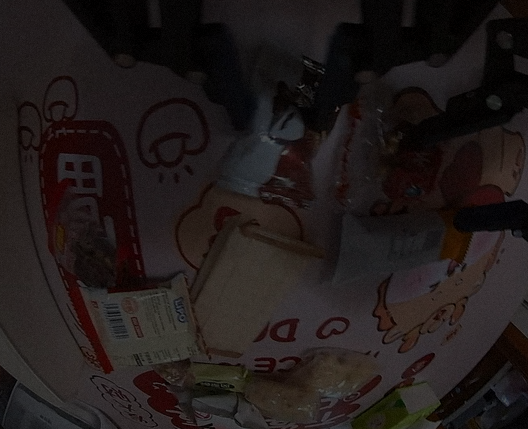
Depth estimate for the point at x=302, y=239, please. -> Approximately 15.4 centimeters
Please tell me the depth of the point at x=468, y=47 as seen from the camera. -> Approximately 10.4 centimeters
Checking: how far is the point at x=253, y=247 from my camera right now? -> Approximately 13.8 centimeters
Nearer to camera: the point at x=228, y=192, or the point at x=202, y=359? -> The point at x=228, y=192
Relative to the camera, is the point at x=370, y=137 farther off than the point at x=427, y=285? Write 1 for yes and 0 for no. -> 0
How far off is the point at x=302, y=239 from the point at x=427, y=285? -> Approximately 14.0 centimeters
